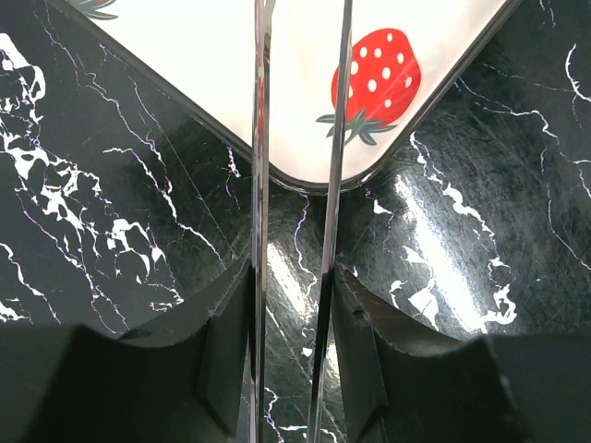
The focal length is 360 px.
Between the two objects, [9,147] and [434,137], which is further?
[9,147]

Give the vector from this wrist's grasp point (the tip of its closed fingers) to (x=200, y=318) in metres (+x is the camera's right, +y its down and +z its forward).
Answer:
(-0.021, 0.003, -0.064)

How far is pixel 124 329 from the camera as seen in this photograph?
25.5cm

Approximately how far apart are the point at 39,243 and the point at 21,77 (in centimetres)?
11.2

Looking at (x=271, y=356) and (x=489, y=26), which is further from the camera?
(x=271, y=356)

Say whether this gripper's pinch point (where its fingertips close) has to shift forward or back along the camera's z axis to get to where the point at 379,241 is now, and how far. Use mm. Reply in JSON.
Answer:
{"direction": "forward", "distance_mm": 61}

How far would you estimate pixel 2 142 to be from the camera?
0.245 m

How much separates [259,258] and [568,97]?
0.174 metres

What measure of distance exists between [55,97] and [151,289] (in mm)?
140

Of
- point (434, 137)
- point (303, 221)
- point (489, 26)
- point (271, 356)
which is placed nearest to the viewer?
point (489, 26)

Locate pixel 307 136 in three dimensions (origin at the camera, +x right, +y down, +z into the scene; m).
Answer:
(0.006, -0.049, 0.199)

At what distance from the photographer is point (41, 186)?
0.246m

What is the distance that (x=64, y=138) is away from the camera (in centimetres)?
23.6

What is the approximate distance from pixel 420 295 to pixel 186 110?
17.3cm

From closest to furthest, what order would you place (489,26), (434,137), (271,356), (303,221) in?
1. (489,26)
2. (434,137)
3. (303,221)
4. (271,356)

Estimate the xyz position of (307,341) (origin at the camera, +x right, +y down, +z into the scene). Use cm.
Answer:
(0.7, 7.5, 23.0)

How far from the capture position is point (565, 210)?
189 mm

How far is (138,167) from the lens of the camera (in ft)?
0.754

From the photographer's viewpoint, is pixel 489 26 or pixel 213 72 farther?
pixel 213 72

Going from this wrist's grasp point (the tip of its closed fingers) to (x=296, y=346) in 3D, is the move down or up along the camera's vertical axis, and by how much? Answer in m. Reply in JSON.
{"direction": "down", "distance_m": 0.059}

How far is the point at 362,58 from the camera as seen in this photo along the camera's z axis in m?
0.190

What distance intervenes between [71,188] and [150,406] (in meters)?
0.237

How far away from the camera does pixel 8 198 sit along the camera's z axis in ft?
0.829

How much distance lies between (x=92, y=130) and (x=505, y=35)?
9.67 inches

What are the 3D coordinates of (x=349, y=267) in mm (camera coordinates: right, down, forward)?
(32, 25, 216)

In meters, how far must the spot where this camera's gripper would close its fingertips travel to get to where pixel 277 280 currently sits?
0.079

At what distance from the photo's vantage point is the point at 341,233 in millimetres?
213
